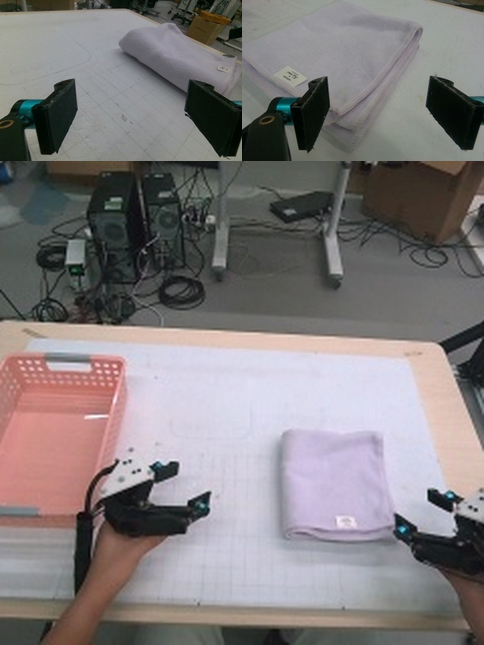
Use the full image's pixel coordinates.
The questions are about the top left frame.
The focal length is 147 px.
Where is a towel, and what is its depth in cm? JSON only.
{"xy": [176, 57], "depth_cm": 22.9}
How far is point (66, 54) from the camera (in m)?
0.245
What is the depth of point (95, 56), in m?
0.259
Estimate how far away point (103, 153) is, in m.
0.134
